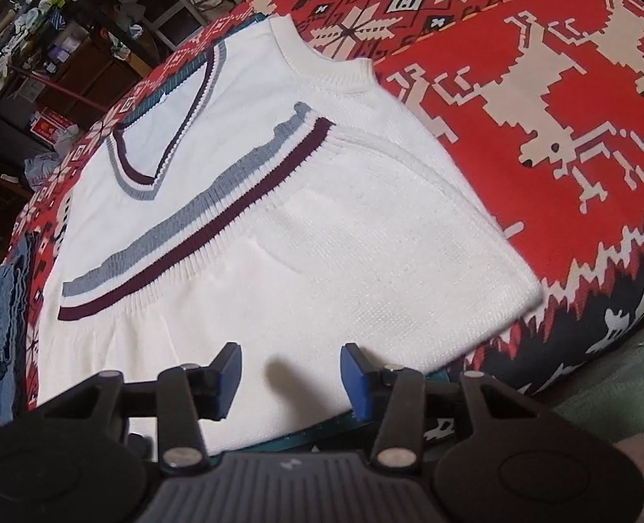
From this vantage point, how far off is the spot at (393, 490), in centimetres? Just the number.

4.8

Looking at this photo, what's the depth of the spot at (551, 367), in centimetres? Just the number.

13.9

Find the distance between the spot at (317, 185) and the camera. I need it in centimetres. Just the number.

21.1

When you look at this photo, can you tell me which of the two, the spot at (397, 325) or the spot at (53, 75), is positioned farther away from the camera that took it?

spot at (53, 75)

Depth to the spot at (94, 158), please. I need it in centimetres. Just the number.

40.5

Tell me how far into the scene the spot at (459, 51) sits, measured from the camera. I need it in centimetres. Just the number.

21.8

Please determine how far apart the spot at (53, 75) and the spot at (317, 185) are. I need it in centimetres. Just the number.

199.6

